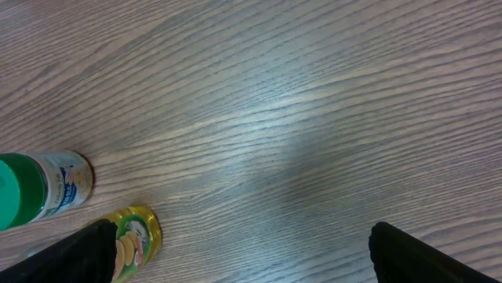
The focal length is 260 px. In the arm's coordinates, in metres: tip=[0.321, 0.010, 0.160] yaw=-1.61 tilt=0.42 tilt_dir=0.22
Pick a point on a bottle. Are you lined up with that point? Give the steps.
Bottle: at (45, 178)
Going straight down, the gripper lands at: (268, 171)
Error right in the picture ≈ -0.199 m
Error up in the picture ≈ -0.003 m
Picture right, in the arm's axes = (cos(yaw), sin(yaw)) = (cos(-1.61), sin(-1.61)) = (-0.039, -0.999)
Picture up, in the arm's axes = (-sin(yaw), cos(yaw)) = (0.999, -0.039)
Move = error right × picture right + error up × picture up = -0.199 × (-0.039, -0.999) + (-0.003) × (0.999, -0.039) = (0.005, 0.199) m
Goal = tip + move = (0.321, 0.010) + (0.005, 0.199) = (0.326, 0.209) m
Distance to move = √(0.005² + 0.199²) = 0.199 m
Lined up (within 0.02 m)? 0.199 ≥ 0.02, so no
